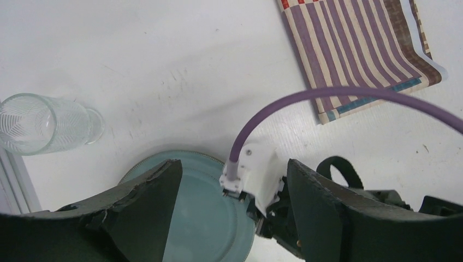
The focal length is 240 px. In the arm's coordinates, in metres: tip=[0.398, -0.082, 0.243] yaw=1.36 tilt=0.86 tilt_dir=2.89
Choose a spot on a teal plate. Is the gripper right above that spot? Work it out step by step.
Teal plate: pixel (202, 219)
Going straight down, the gripper lands at: (226, 149)
Gap right in the image ≈ -0.037 m
Gap up in the image ≈ -0.109 m
Image right, in the arm's axes = (cos(yaw), sin(yaw)) = (cos(1.36), sin(1.36)) = (0.209, 0.978)
Image up, in the arm's axes = (-sin(yaw), cos(yaw)) = (-0.978, 0.209)
Move = gap right * image right + gap up * image up = -0.037 * (0.209, 0.978) + (-0.109) * (-0.978, 0.209) = (0.099, -0.059) m
Goal = tip + move = (0.398, -0.082) + (0.099, -0.059) = (0.497, -0.141) m
Distance to move = sqrt(0.099^2 + (-0.059)^2) = 0.115 m
Lined up (within 0.02 m)? 0.115 >= 0.02, so no
